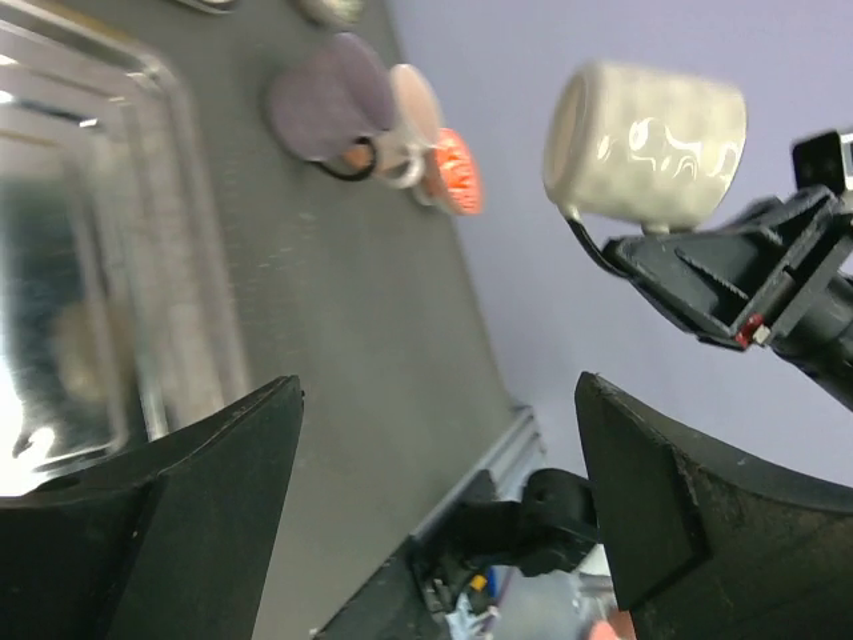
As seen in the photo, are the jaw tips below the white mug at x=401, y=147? Yes.
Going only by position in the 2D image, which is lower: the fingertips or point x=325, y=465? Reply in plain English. In the 2D image, point x=325, y=465 appears lower than the fingertips.
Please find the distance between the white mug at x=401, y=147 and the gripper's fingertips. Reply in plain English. Straight-line range from the fingertips to the white mug at x=401, y=147: 41.6 cm.
